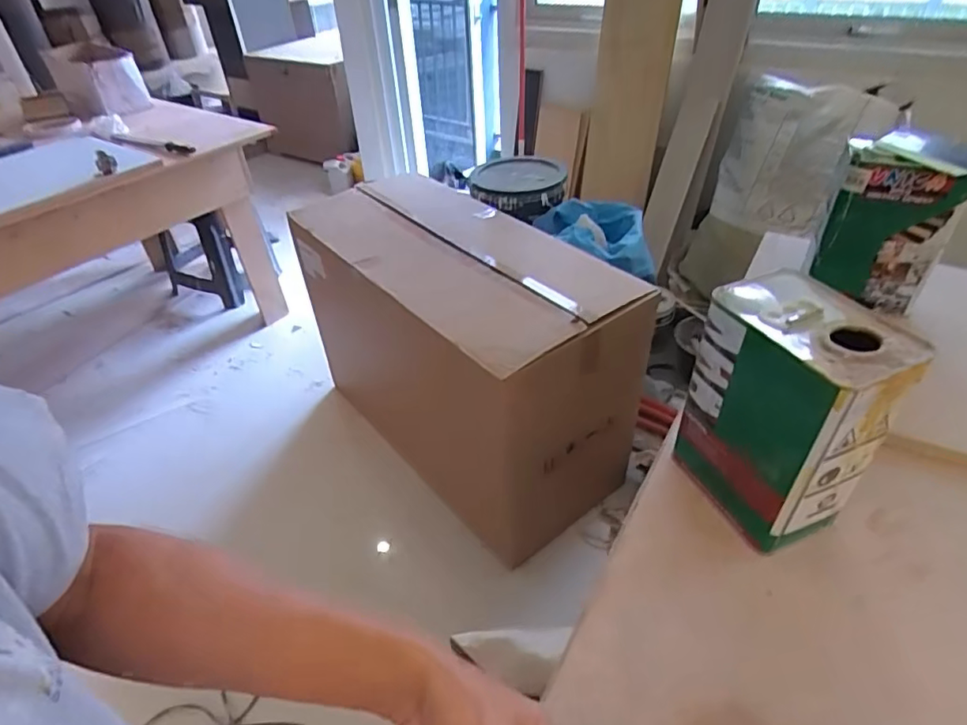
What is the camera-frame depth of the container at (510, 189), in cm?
175.6
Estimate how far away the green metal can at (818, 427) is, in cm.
55.8
